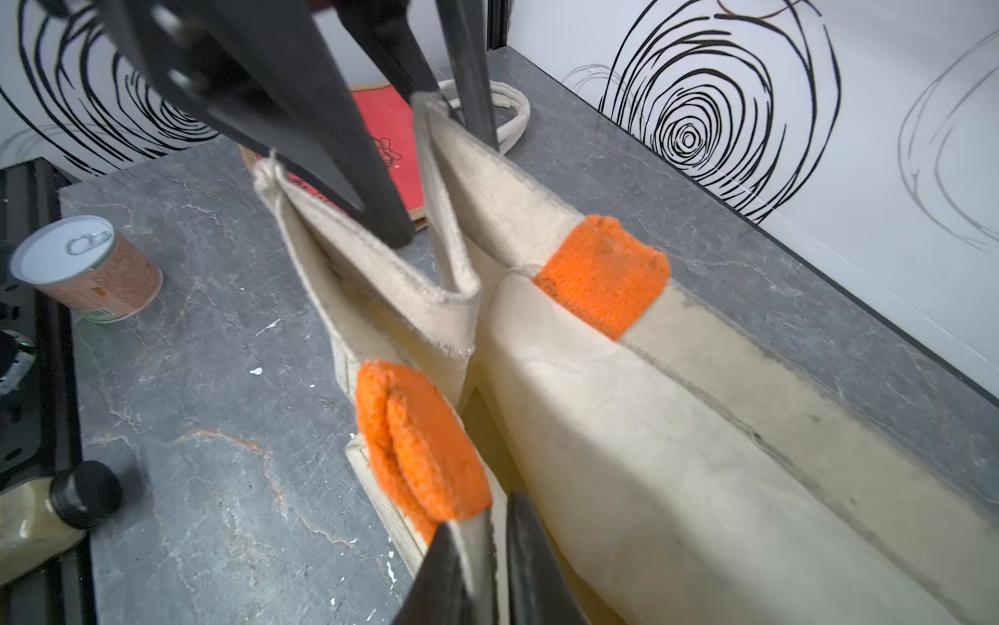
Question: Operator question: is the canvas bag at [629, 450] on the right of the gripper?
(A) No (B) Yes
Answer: B

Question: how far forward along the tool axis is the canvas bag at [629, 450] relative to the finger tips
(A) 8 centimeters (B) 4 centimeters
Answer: B

